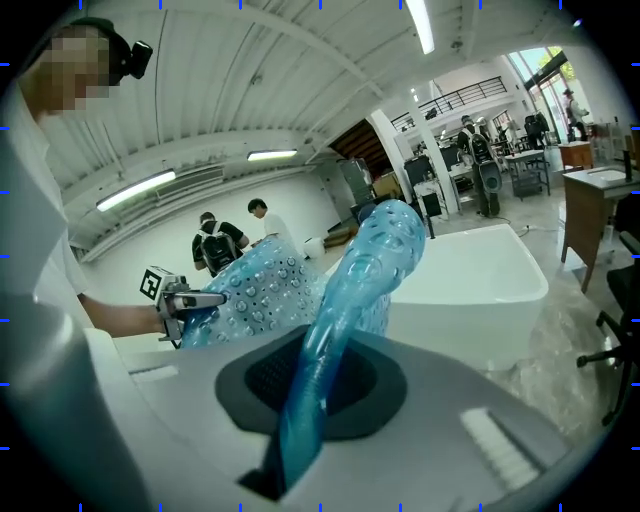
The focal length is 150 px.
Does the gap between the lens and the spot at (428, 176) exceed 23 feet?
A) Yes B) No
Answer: B
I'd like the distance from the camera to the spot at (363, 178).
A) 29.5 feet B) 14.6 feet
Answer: B
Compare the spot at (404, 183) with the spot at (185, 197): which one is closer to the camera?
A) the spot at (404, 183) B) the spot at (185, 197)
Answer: B
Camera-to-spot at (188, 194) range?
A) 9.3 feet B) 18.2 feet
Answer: A
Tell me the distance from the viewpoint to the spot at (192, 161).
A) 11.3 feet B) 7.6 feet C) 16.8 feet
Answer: B
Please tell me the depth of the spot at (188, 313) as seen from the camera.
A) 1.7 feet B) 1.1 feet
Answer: B
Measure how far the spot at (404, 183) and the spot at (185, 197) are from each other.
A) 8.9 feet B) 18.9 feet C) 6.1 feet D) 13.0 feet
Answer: B
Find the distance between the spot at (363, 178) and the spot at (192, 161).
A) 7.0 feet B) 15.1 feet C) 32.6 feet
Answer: B
